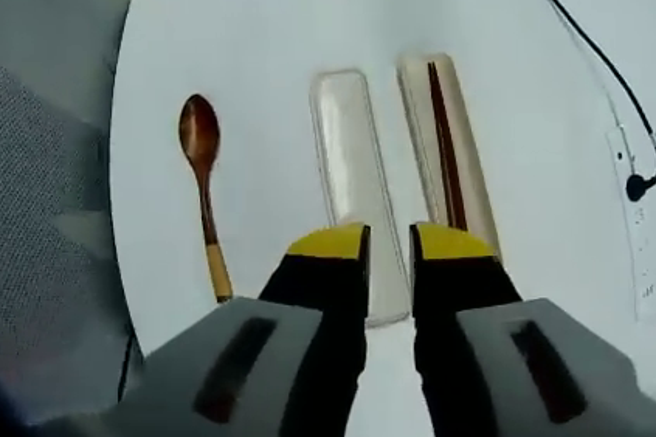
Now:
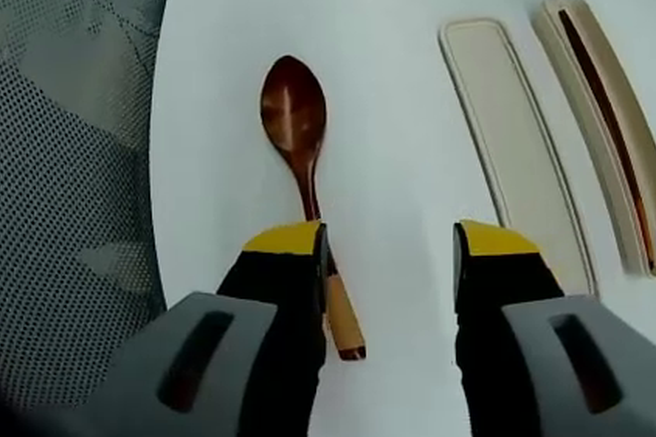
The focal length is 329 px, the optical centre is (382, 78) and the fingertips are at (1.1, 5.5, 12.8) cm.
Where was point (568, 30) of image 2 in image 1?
[432, 82]
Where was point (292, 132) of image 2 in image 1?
[196, 150]
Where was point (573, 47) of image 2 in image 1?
[432, 98]
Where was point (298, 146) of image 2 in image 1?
[198, 162]
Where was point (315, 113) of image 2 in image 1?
[211, 143]
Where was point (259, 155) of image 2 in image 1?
[178, 160]
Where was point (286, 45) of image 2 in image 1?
[200, 80]
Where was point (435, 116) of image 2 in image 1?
[294, 148]
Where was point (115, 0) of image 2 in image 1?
[88, 19]
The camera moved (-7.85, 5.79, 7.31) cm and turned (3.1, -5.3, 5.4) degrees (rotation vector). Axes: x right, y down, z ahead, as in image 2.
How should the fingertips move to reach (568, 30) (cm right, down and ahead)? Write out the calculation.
Same point in image 1: (432, 82)
Lens distortion: too large to triangulate
Depth ≈ 23.3 cm
Right of the camera ≈ 15.0 cm
Down from the camera ≈ -3.9 cm
From the fingertips = (right, down, depth) - fingertips = (15.0, -3.9, 23.3) - (1.1, 5.5, 12.8) = (13.9, -9.4, 10.5) cm
Between the fingers? no
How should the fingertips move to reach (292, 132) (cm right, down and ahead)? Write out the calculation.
Same point in image 1: (196, 150)
Lens distortion: too large to triangulate
Depth ≈ 18.5 cm
Right of the camera ≈ -5.2 cm
Down from the camera ≈ 3.1 cm
From the fingertips = (right, down, depth) - fingertips = (-5.2, 3.1, 18.5) - (1.1, 5.5, 12.8) = (-6.3, -2.4, 5.7) cm
Between the fingers? no
